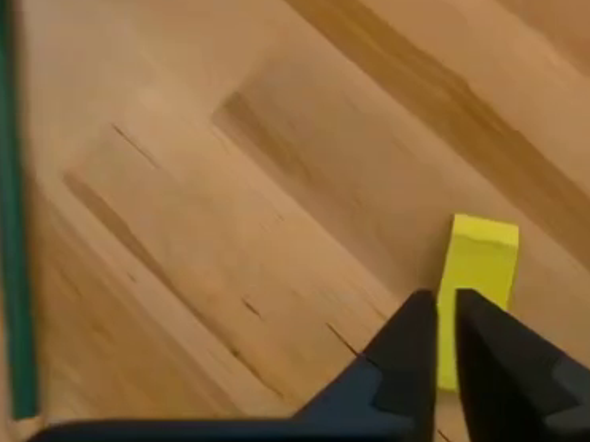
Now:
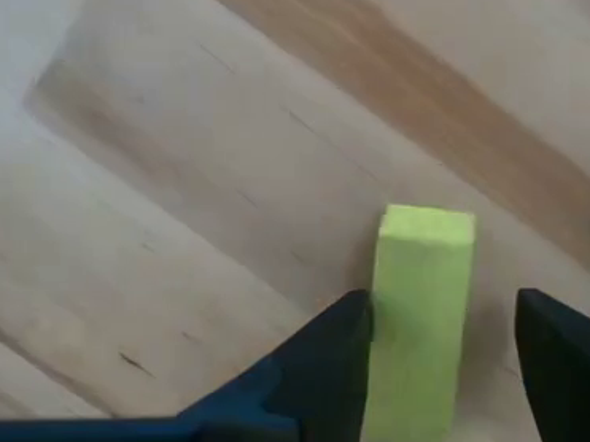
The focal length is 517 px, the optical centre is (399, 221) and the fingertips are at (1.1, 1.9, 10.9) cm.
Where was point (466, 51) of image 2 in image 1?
[523, 115]
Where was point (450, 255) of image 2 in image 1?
[501, 247]
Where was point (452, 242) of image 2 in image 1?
[503, 238]
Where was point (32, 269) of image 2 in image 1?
[195, 230]
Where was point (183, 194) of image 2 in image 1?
[310, 191]
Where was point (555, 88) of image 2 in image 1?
[583, 145]
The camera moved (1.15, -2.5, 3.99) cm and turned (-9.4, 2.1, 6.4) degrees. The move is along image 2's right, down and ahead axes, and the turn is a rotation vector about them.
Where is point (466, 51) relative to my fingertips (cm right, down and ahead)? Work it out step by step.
Same point in image 1: (523, 115)
Lens distortion: small
Corrected for the turn = (523, 115) rotated by (9.4, -2.1, -6.4) degrees = (491, 11)
Disparity in y = 11 - 51 = -40 px
Pixels from centre = 11 - 221 = -210 px
Depth = (focal length × move down - pixels from centre × move ahead) / disparity = (517 × (-2.5) - (-210) × 3.99) / (-40) = (-1292.5 - (-837.9)) / (-40) = -454.6 / (-40) = 11.4 cm
Right of the camera = (x - centre x) × depth / focal length = (466 - 399) × 11.4 / 517 = 1.5 cm
Down from the camera = (y - centre y) × depth / focal length = (51 - 221) × 11.4 / 517 = -3.7 cm
From the fingertips = (right, down, depth) - fingertips = (1.5, -3.7, 11.4) - (1.1, 1.9, 10.9) = (0.4, -5.6, 0.5) cm
Between the fingers? no
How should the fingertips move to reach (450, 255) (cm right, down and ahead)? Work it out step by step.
Same point in image 1: (501, 247)
Lens distortion: small
Corrected for the turn = (501, 247) rotated by (9.4, -2.1, -6.4) degrees = (480, 152)
Disparity in y = 152 - 255 = -103 px
Pixels from centre = 152 - 221 = -69 px
Depth = (focal length × move down - pixels from centre × move ahead) / disparity = (517 × (-2.5) - (-69) × 3.99) / (-103) = (-1292.5 - (-275.31)) / (-103) = -1017.19 / (-103) = 9.9 cm
Right of the camera = (x - centre x) × depth / focal length = (450 - 399) × 9.9 / 517 = 1.0 cm
Down from the camera = (y - centre y) × depth / focal length = (255 - 221) × 9.9 / 517 = 0.7 cm
From the fingertips = (right, down, depth) - fingertips = (1.0, 0.7, 9.9) - (1.1, 1.9, 10.9) = (-0.1, -1.2, -1.0) cm
Between the fingers? maybe
